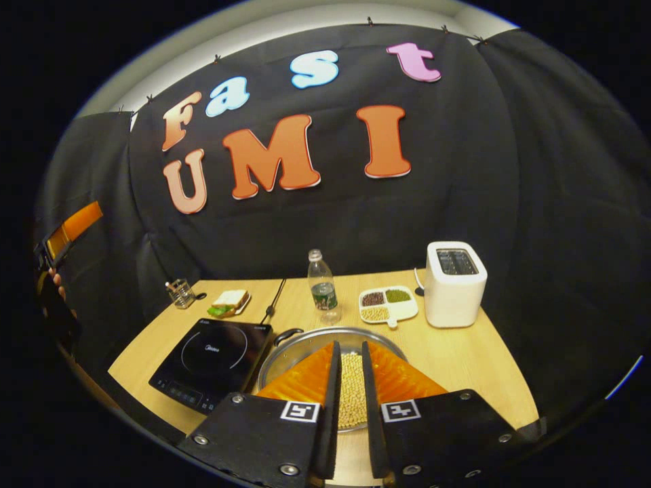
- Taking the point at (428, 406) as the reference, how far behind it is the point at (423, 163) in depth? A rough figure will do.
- 62 centimeters
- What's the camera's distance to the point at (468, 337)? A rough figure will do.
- 36 centimeters
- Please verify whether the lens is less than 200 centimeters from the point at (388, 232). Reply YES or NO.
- YES
